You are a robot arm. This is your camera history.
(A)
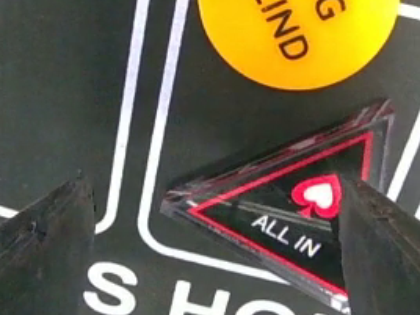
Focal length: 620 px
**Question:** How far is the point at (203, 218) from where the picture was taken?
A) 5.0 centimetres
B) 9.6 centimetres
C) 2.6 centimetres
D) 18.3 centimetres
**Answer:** D

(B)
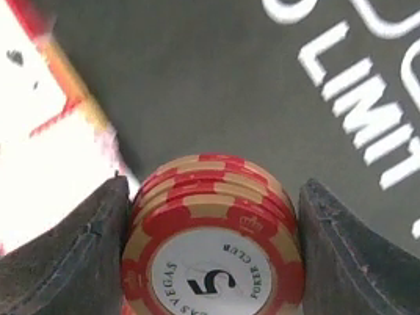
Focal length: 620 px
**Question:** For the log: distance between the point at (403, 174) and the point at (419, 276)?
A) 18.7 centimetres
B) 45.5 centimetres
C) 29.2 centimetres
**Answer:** A

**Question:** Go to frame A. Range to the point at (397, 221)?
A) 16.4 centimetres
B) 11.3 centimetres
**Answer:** B

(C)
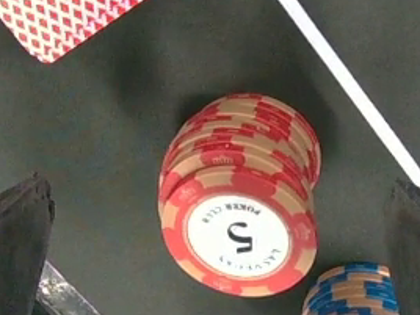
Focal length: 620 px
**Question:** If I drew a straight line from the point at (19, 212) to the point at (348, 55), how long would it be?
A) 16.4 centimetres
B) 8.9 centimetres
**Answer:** B

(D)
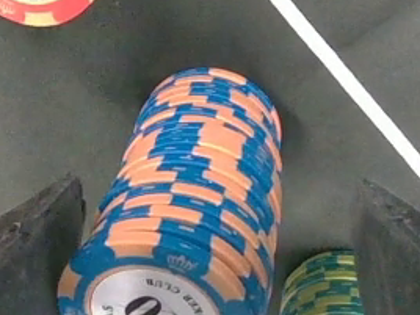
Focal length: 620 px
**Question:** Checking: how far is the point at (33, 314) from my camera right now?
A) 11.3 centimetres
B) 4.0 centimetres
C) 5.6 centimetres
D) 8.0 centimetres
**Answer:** A

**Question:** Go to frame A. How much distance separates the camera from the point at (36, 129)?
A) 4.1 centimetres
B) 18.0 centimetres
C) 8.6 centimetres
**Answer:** B

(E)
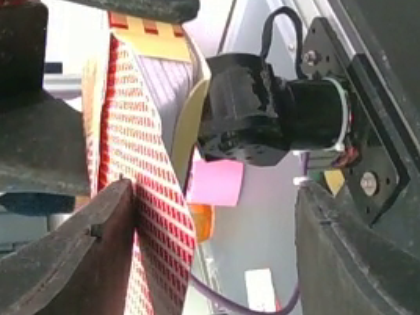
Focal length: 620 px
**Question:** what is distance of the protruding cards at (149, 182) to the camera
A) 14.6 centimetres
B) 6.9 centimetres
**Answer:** A

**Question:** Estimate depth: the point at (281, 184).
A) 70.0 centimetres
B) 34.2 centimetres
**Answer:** A

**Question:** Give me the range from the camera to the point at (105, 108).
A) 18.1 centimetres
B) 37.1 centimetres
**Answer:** A

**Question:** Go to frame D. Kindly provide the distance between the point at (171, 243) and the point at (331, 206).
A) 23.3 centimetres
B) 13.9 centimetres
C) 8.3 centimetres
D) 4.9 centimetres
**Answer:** C

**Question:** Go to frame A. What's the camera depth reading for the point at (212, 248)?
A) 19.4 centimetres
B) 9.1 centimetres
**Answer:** A

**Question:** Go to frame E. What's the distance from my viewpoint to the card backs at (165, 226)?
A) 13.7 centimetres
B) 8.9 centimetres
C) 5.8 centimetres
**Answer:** A

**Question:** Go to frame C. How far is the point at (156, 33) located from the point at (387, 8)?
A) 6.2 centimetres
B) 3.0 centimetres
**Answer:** A

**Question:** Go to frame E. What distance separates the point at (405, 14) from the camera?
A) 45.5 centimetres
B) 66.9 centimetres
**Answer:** A

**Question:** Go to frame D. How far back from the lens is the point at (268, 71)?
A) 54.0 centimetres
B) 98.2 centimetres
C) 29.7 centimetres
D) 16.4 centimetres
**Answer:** D

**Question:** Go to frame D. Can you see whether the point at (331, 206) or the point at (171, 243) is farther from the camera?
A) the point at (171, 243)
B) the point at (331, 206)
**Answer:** B

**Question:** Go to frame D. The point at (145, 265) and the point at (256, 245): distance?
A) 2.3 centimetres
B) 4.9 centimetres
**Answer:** A

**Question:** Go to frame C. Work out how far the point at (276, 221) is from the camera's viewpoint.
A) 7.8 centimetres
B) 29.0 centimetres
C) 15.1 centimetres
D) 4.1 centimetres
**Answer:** C

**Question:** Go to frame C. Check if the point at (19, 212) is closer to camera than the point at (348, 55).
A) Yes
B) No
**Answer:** A

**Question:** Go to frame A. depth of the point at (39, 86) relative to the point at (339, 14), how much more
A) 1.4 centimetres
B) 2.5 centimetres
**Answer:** B

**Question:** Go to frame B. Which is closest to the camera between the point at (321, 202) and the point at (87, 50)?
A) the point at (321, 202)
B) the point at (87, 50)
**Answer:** A

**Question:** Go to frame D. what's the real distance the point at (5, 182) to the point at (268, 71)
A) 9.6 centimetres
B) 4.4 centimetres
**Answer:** A

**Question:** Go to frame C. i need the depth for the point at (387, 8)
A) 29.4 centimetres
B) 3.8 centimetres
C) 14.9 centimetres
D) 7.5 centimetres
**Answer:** C

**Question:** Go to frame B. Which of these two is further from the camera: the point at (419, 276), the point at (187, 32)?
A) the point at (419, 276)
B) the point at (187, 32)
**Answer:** B

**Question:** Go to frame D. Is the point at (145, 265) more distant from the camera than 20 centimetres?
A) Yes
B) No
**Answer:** B

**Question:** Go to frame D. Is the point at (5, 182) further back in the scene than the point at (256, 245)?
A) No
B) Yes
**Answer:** B

